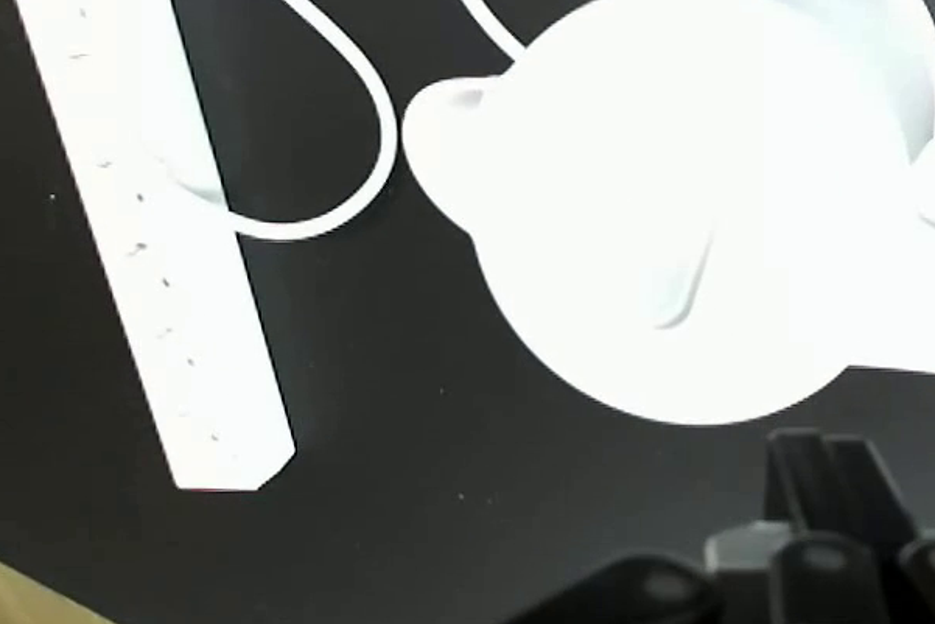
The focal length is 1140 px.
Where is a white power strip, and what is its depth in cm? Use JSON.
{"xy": [196, 330], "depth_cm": 56.1}
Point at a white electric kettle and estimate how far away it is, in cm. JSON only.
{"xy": [735, 229], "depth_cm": 30.2}
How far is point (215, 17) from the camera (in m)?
0.511
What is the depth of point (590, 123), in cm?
30.1
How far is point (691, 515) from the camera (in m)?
0.561
